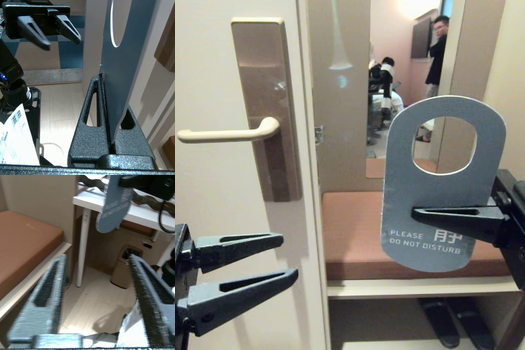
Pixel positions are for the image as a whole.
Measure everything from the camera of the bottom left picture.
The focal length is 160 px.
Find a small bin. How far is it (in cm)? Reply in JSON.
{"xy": [125, 269], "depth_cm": 122.0}
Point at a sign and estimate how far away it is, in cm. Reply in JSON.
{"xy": [113, 206], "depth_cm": 22.4}
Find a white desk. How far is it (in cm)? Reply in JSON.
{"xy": [146, 211], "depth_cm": 74.8}
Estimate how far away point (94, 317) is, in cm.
112.6
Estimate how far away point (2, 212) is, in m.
1.020
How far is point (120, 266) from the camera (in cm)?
121.8
